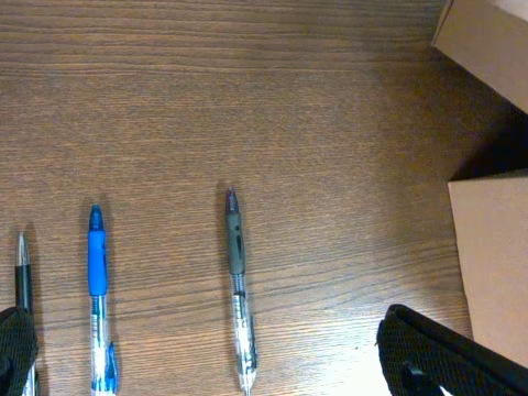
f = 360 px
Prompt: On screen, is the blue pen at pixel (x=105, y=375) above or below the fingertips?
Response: below

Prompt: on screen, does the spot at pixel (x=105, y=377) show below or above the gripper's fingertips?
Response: below

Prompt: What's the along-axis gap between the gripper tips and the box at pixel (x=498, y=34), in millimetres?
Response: 153 mm

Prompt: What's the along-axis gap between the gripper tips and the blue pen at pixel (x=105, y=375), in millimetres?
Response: 85 mm

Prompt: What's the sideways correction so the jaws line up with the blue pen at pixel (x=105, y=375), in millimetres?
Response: left 69 mm

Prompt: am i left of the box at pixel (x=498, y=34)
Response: yes

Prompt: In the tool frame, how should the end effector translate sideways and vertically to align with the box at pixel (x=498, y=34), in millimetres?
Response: right 165 mm, then up 68 mm

